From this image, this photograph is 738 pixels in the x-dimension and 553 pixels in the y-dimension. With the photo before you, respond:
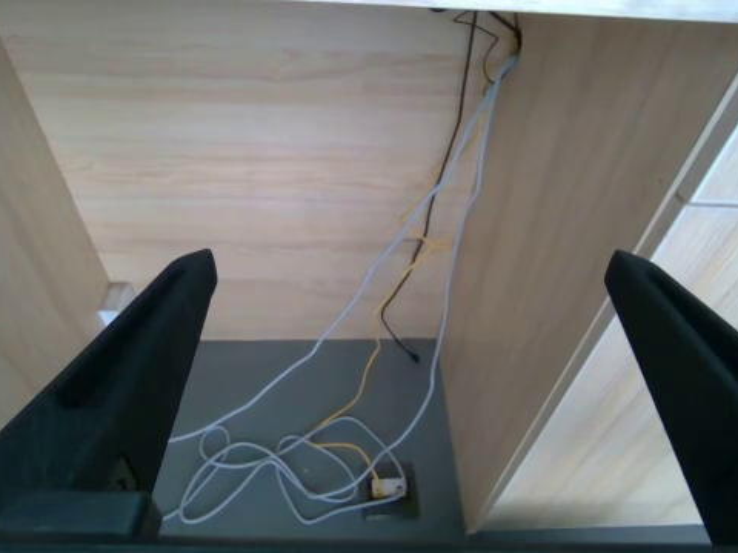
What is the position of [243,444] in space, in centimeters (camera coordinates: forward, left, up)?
(104.5, 25.0, -34.2)

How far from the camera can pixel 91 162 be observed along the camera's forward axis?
0.881m

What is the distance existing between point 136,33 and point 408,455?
2.835ft

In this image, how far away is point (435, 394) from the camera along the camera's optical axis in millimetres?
1127

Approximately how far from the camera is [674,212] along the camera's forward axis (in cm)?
40.4

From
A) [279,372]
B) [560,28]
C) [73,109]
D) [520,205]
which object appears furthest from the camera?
[279,372]

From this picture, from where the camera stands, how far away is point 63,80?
30.91 inches

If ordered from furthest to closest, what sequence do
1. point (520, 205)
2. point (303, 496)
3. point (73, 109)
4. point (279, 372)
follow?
point (279, 372) → point (303, 496) → point (73, 109) → point (520, 205)

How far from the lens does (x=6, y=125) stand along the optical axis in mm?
760

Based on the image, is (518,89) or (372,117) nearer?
(518,89)

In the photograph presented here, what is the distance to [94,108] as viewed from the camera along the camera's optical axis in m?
0.815

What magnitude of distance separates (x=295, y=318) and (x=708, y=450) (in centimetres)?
110.1

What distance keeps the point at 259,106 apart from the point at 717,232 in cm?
65.0

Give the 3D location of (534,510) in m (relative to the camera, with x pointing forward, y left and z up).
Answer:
(0.815, -0.263, -0.373)

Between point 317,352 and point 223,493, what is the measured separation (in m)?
0.347

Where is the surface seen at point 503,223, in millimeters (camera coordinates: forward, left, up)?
(773, -200, 76)

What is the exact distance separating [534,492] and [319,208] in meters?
0.589

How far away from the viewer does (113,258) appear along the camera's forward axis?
3.380ft

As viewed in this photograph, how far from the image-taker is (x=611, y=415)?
598 mm

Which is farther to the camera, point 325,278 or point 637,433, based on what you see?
point 325,278

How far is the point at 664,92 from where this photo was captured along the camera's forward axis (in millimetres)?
413

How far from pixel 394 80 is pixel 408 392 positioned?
644 millimetres

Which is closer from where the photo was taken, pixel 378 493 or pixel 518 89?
pixel 518 89
